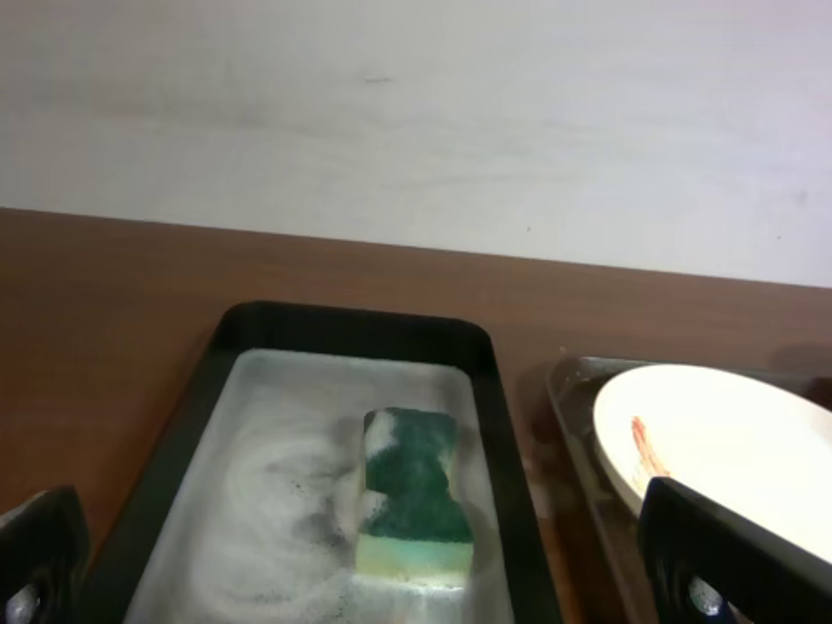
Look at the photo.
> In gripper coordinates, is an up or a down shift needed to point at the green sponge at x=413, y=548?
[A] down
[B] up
A
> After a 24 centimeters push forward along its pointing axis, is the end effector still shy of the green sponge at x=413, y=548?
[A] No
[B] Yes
A
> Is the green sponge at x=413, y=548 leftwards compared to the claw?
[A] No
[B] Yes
A
